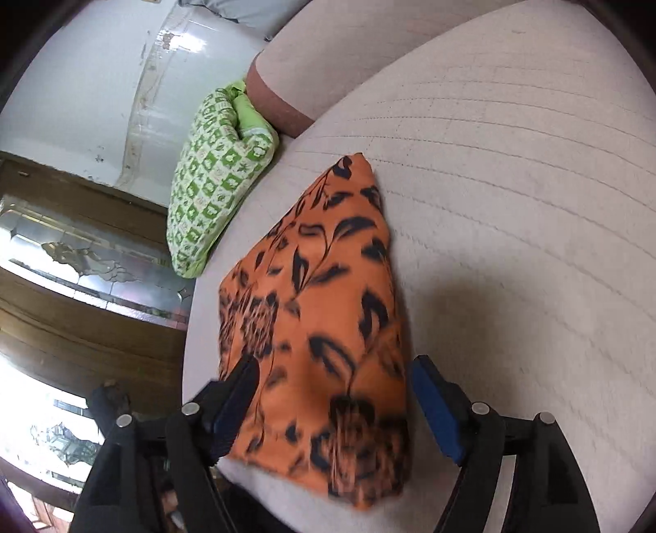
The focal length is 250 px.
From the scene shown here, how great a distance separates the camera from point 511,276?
0.369 ft

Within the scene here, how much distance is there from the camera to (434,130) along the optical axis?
0.606 feet

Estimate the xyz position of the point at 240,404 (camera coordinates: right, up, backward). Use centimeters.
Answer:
(-3.4, -4.3, -8.4)

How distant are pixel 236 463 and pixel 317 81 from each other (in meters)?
0.669

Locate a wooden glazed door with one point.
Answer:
(82, 267)

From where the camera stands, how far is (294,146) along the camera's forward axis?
18.37 inches

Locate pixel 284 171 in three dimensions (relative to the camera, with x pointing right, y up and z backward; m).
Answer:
(-0.088, 0.223, -0.441)

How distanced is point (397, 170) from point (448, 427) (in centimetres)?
21.2

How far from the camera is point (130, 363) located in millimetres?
858

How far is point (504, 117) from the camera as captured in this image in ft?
0.416

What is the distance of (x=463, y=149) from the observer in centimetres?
15.6

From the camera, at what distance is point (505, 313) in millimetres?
111

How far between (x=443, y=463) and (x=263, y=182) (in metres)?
0.570

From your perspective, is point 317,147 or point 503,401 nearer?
point 503,401

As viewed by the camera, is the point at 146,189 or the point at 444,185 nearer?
the point at 444,185

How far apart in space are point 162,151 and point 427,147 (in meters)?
1.181

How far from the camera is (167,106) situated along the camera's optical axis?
63.4cm

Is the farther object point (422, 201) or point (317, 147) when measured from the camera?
point (317, 147)
